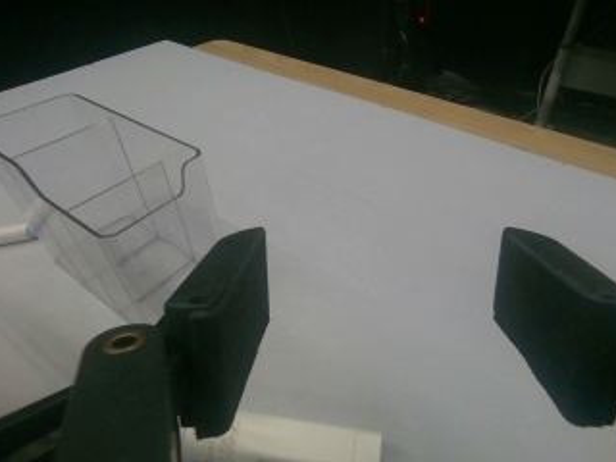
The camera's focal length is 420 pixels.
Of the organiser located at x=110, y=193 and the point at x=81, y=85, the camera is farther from the point at x=81, y=85.
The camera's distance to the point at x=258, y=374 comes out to 23 cm.
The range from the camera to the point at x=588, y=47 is 143 cm.
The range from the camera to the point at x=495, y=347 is 23 cm.
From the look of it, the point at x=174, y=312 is 7 cm from the camera.
